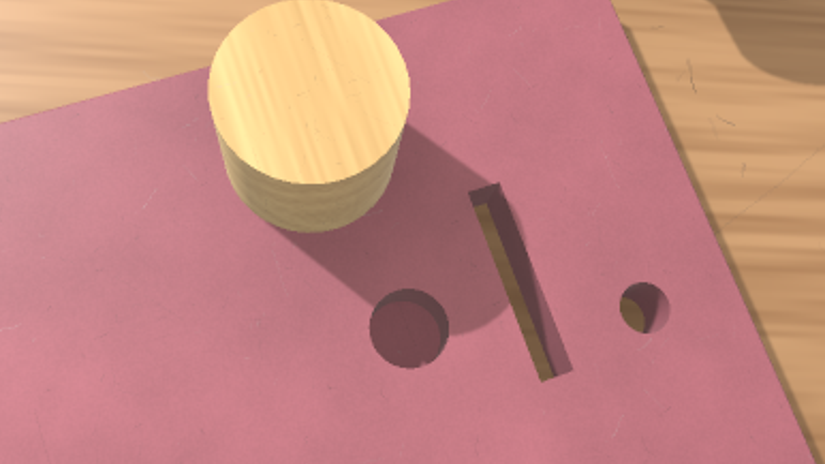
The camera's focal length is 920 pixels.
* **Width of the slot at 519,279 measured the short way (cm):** 0.9
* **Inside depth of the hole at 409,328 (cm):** 1.6
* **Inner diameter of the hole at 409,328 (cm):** 2.0
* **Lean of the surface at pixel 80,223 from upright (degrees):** 90
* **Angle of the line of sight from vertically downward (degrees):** 16
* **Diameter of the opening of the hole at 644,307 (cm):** 1.3
